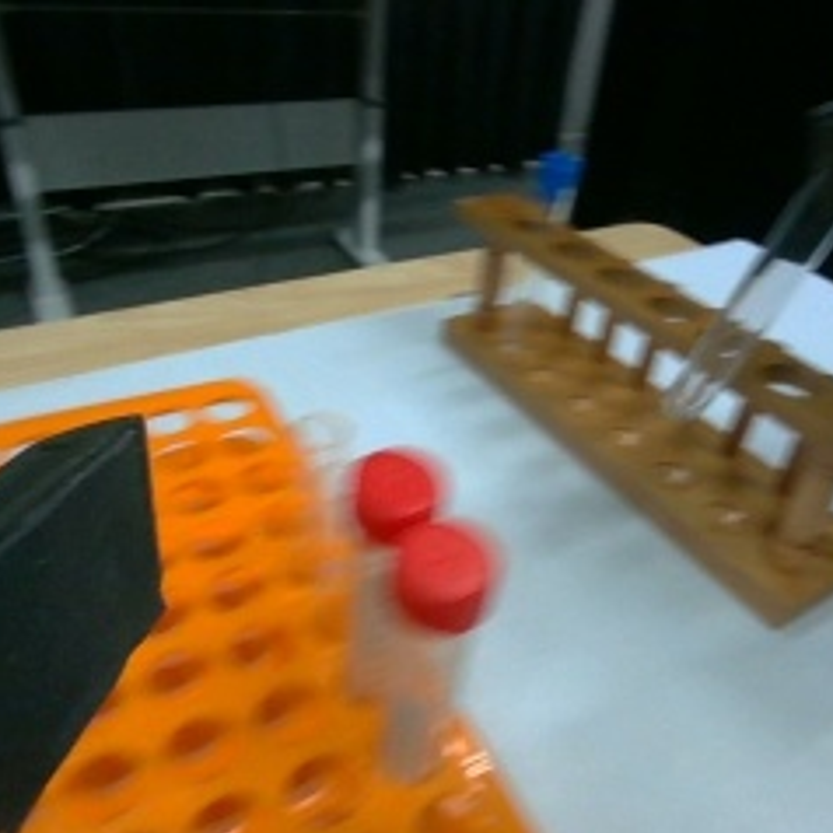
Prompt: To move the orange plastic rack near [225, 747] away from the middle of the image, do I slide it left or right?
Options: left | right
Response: left

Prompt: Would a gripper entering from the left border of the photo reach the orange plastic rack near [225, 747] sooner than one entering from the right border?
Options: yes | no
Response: yes

